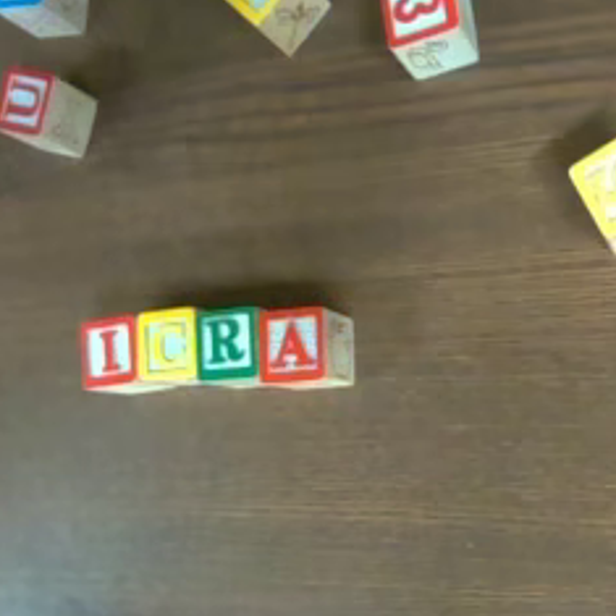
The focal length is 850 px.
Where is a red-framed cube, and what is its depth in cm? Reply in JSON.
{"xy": [308, 334], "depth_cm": 34.2}
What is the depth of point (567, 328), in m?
0.346
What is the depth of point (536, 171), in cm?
35.2
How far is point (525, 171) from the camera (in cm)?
35.4
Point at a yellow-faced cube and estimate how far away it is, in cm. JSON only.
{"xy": [166, 326], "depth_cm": 36.3}
